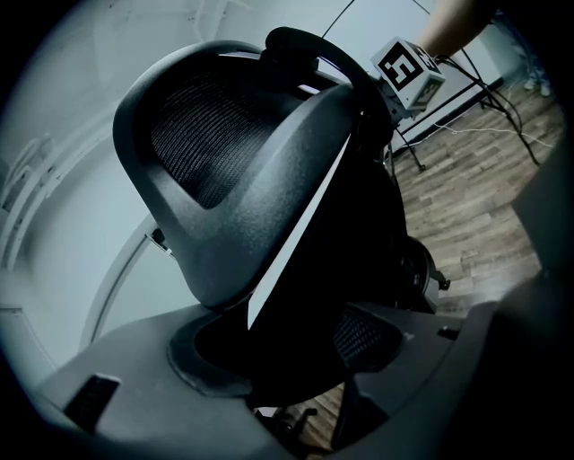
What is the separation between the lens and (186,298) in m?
0.917

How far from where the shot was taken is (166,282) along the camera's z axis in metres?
0.869

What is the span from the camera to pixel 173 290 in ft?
2.888

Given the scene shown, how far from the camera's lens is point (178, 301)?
34.25 inches

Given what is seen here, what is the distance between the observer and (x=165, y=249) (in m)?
0.978

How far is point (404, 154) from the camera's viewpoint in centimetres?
156.1
